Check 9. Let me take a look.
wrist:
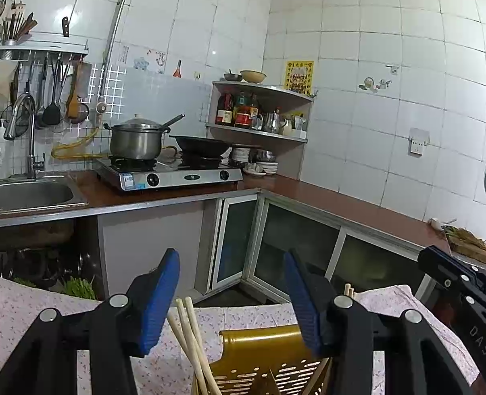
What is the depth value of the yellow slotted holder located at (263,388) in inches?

approximately 8 inches

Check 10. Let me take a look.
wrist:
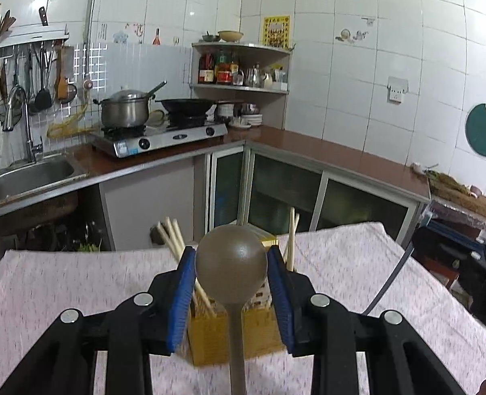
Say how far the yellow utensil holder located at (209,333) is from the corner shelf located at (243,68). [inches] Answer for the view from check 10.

approximately 78 inches

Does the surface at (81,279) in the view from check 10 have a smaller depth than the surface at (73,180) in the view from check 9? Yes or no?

yes

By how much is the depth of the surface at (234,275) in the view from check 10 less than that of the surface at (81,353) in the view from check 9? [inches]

5 inches

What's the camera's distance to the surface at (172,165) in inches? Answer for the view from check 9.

approximately 48 inches

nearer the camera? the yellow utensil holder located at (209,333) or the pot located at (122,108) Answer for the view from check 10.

the yellow utensil holder

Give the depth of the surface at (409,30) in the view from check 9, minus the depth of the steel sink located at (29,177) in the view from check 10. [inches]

16 inches

